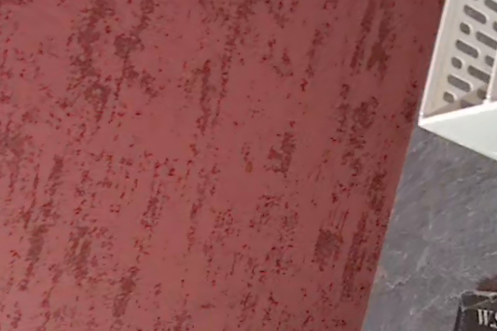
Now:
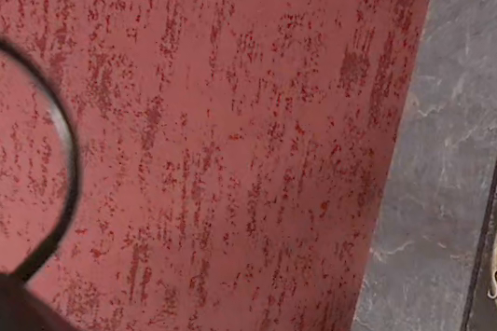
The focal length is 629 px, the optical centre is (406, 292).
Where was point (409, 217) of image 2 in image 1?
out of view
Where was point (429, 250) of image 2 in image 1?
out of view
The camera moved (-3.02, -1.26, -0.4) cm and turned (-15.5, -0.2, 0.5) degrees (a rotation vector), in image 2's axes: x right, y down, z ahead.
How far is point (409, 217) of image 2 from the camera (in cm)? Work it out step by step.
Same point in image 1: out of view, so can't triangulate
Estimated depth ≈ 60.6 cm
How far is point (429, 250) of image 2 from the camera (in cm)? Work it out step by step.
Same point in image 1: out of view, so can't triangulate
Estimated depth ≈ 57.5 cm
